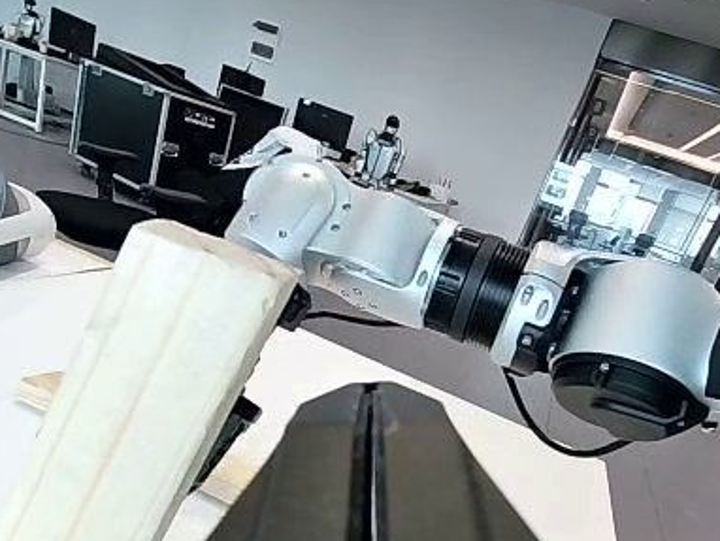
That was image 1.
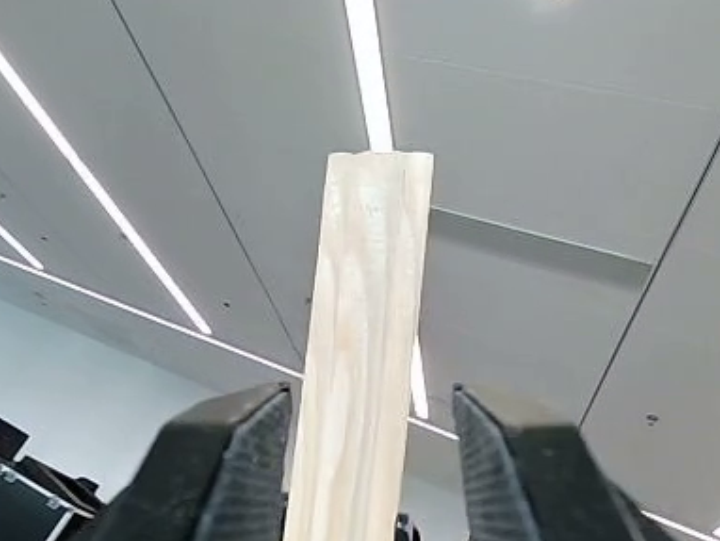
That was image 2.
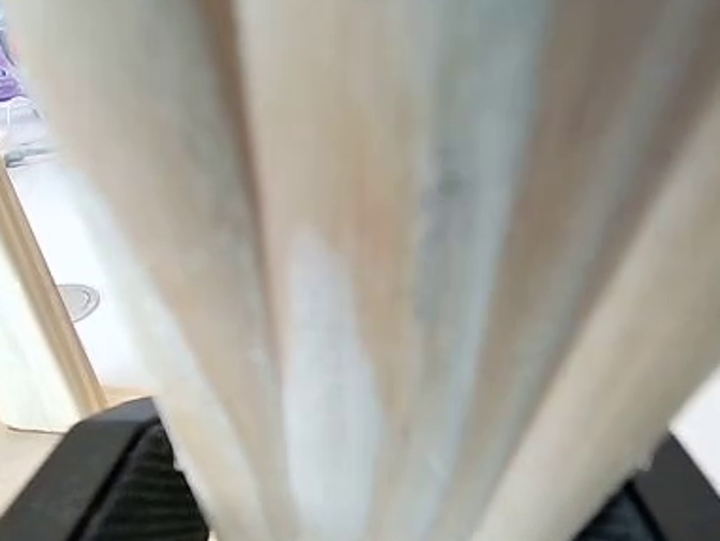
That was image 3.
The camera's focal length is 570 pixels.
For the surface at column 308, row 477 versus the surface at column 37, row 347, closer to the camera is the surface at column 308, row 477.
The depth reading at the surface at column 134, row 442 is 67 mm.
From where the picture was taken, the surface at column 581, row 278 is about 46 mm away.
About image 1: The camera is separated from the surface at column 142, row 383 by 130 mm.
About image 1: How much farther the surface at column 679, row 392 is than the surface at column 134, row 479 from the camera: 137 mm.
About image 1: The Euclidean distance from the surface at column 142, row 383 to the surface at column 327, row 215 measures 187 mm.
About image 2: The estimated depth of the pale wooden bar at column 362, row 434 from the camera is 121 mm.
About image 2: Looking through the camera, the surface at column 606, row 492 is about 58 mm away.
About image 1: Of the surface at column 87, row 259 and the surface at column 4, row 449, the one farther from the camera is the surface at column 87, row 259.
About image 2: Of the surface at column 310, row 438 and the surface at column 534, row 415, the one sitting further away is the surface at column 310, row 438.
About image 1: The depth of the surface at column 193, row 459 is 131 mm.
